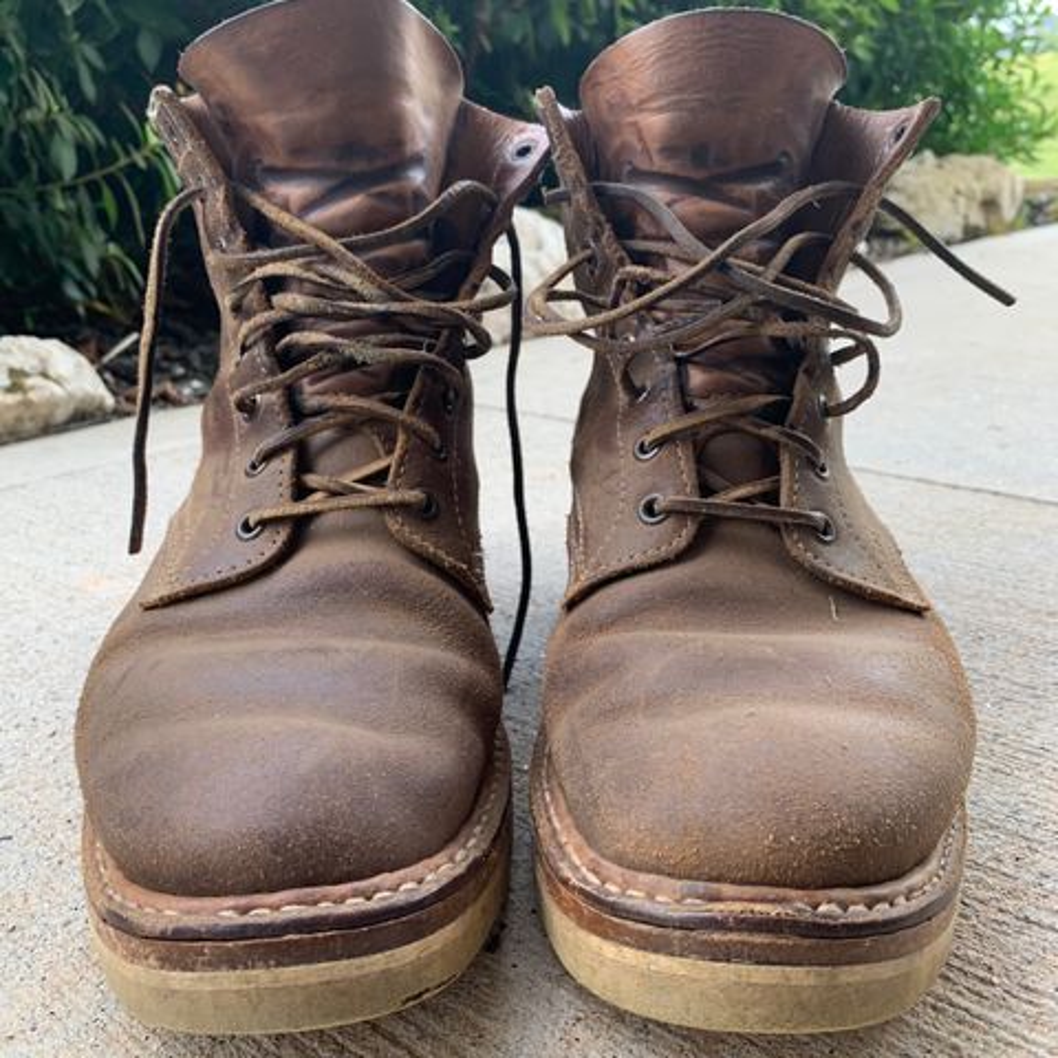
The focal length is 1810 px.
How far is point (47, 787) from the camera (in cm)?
56.4
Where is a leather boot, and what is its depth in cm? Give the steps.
Position in the image: (732, 558)
Endpoints: (706, 12), (759, 1026)
Size in pixels = sqrt((759 - 706)^2 + (1026 - 12)^2) = 1015 px
Physical size ≈ 28.8 cm
Depth = focal length * physical size / size in pixels = 1810 * 28.8 / 1015 = 51.4 cm
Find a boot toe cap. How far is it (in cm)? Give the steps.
Position in the image: (765, 774)
Endpoints: (554, 779), (968, 774)
Size in pixels = sqrt((968 - 554)^2 + (779 - 774)^2) = 414 px
Physical size ≈ 10.3 cm
Depth = focal length * physical size / size in pixels = 1810 * 10.3 / 414 = 45.0 cm
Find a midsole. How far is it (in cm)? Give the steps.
Position in the image: (305, 907)
Endpoints: (106, 942), (503, 862)
Size in pixels = sqrt((503 - 106)^2 + (942 - 862)^2) = 405 px
Physical size ≈ 9.6 cm
Depth = focal length * physical size / size in pixels = 1810 * 9.6 / 405 = 42.9 cm
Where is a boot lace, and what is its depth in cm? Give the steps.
Position in the image: (728, 318)
Endpoints: (530, 314), (1010, 300)
Size in pixels = sqrt((1010 - 530)^2 + (314 - 300)^2) = 480 px
Physical size ≈ 14.4 cm
Depth = focal length * physical size / size in pixels = 1810 * 14.4 / 480 = 54.3 cm
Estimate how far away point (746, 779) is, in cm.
44.2
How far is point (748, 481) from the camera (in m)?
0.540
